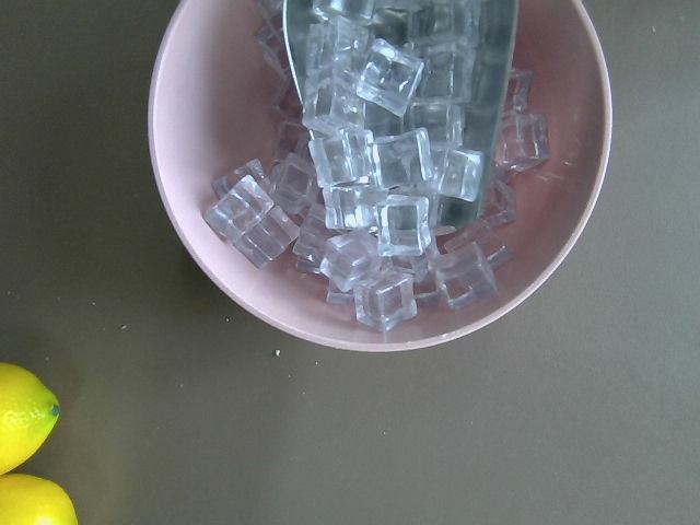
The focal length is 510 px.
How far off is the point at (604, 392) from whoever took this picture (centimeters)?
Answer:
Depth: 31.5 centimeters.
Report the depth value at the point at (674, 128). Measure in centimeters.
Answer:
Looks like 31.0 centimeters.
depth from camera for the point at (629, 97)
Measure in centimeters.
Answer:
The depth is 31.0 centimeters.
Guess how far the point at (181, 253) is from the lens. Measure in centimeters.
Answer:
Close to 32.0 centimeters.
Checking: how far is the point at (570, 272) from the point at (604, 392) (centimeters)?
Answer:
Looks like 7.7 centimeters.
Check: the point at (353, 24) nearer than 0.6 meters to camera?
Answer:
yes
